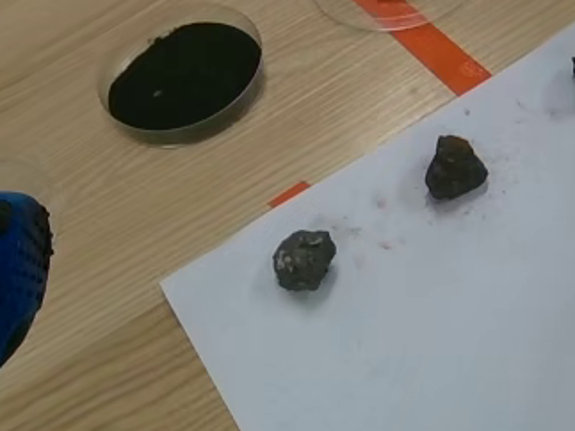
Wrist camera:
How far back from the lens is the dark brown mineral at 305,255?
Around 28.1 cm.

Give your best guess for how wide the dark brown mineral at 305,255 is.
Around 2.3 cm.

